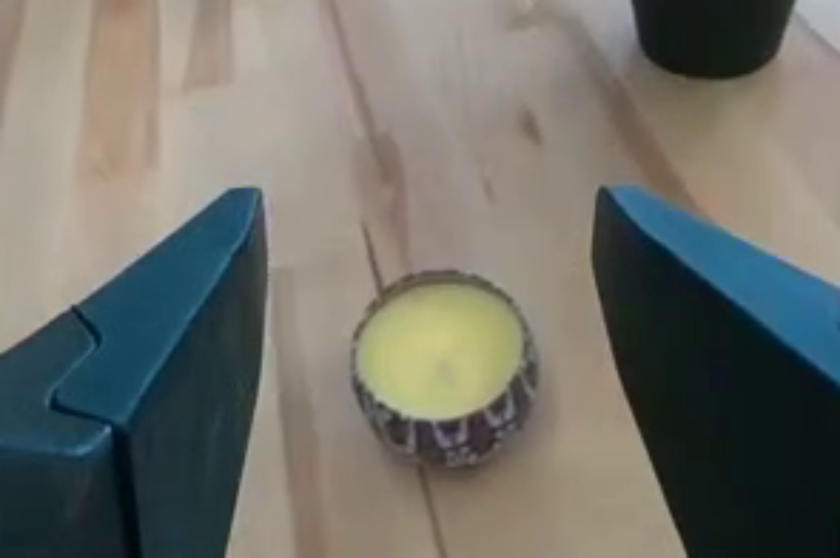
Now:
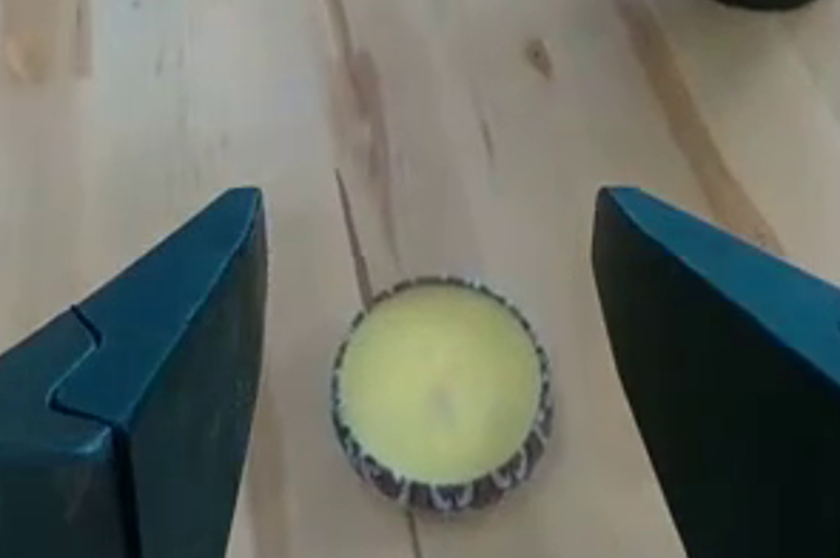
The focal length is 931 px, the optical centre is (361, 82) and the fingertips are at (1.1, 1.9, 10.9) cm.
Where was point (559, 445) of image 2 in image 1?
[551, 412]
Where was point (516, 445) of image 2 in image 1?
[503, 386]
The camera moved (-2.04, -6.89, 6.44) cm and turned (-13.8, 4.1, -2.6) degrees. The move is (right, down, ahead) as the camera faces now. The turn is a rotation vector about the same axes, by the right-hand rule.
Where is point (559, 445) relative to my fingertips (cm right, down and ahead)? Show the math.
In image 1: (551, 412)
Lens distortion: small
Corrected for the turn = (551, 412) rotated by (13.8, -4.1, 2.6) degrees = (465, 179)
Disparity in y = 179 - 445 = -266 px
Pixels from centre = 179 - 82 = 97 px
Depth = (focal length · move down - pixels from centre · move ahead) / disparity = (931 · (-6.89) - 97 · 6.44) / (-266) = (-6414.59 - 624.68) / (-266) = -7039.27 / (-266) = 26.5 cm
Right of the camera = (x - centre x) · depth / focal length = (559 - 361) · 26.5 / 931 = 5.6 cm
Down from the camera = (y - centre y) · depth / focal length = (445 - 82) · 26.5 / 931 = 10.3 cm
Offset = (right, down, depth) - fingertips = (5.6, 10.3, 26.5) - (1.1, 1.9, 10.9) = (4.5, 8.4, 15.6) cm
Would closing now pinch that exact spot? no
